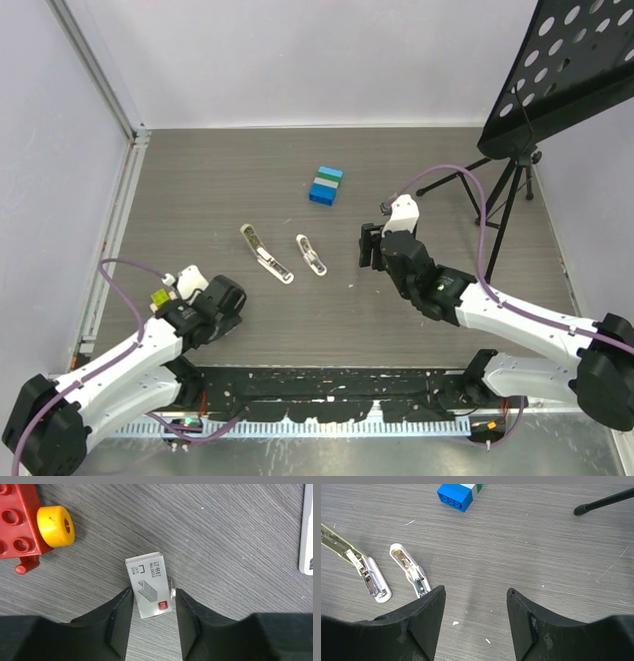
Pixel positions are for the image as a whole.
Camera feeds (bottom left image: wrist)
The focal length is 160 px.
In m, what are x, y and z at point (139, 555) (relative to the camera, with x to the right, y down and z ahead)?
(-0.015, -0.015, 0.141)

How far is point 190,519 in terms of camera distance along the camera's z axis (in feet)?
0.453

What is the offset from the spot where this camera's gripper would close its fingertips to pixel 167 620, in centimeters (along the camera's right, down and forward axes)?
(1.4, 3.2, 2.0)

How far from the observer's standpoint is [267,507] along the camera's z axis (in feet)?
0.482

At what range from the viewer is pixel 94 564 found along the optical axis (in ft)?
0.447

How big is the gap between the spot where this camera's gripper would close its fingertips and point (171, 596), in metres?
0.022

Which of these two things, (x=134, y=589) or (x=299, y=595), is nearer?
(x=134, y=589)

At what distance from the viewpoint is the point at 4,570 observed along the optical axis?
0.411 feet

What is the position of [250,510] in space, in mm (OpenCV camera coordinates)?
(87, -57, 145)

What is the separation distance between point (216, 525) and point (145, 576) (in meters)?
0.080

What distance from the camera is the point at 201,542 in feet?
0.482

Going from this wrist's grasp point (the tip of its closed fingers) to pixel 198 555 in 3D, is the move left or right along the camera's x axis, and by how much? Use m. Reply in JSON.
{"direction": "right", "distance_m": 0.042}

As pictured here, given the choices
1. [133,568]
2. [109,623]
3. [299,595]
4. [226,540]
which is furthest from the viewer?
[299,595]

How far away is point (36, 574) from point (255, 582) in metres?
0.213

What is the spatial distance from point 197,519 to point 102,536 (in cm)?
8.2

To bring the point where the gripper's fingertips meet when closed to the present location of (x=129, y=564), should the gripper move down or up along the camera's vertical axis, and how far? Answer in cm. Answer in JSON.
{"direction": "up", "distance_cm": 2.5}

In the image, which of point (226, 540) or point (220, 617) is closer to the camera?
point (220, 617)

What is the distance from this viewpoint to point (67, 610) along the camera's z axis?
0.146 meters

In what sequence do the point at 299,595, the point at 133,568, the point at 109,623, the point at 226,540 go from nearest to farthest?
the point at 109,623 → the point at 133,568 → the point at 226,540 → the point at 299,595

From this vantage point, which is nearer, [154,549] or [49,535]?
[49,535]

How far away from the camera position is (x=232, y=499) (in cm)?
13.9

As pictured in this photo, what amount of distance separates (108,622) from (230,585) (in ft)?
0.449

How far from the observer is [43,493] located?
113mm

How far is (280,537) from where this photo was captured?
160mm

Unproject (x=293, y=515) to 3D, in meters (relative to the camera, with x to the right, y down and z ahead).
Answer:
(0.134, -0.056, 0.155)

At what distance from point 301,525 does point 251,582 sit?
0.239ft
